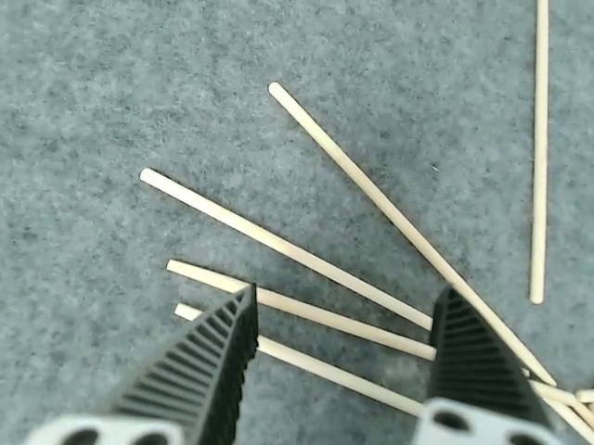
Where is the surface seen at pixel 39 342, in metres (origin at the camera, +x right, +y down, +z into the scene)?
(-0.096, 0.044, 0.156)

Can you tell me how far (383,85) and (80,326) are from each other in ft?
0.539

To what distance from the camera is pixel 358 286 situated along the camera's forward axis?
7.03 inches

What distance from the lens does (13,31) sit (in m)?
0.168

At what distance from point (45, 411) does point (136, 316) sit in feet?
0.151

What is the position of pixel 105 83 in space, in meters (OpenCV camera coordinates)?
(-0.079, -0.059, 0.174)

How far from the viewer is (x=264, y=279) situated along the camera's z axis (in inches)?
6.78

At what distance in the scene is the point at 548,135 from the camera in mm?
207

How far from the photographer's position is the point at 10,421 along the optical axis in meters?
0.152

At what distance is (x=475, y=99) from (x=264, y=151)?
106mm

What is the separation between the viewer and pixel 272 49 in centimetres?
18.9

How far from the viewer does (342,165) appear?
0.604 feet

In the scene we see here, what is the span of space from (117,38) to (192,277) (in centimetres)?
10.6

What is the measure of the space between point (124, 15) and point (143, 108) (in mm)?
42

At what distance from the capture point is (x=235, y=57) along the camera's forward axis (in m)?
0.185

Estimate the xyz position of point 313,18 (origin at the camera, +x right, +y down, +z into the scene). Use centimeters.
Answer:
(0.8, -9.6, 19.5)

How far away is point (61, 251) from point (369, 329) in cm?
12.7

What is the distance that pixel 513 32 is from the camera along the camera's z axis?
0.697 ft
